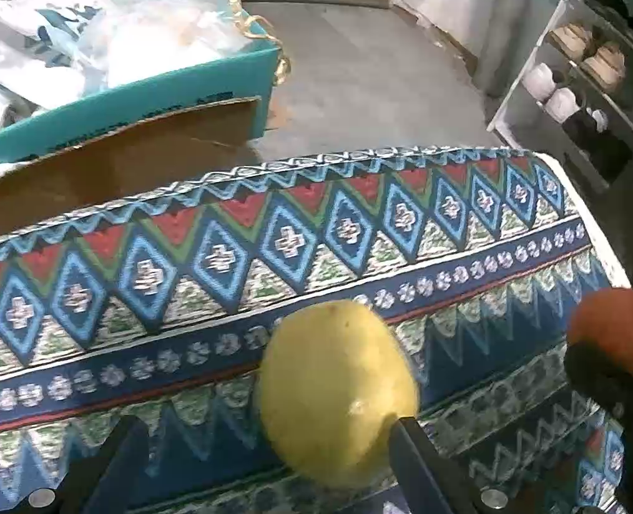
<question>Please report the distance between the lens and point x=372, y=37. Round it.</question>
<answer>49 inches</answer>
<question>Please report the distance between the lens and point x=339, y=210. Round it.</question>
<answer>8 inches</answer>
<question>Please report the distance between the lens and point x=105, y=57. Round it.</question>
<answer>12 inches</answer>
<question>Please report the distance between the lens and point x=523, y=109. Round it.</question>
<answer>37 inches</answer>
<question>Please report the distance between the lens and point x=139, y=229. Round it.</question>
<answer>7 inches</answer>
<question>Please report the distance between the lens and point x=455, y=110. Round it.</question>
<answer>42 inches</answer>
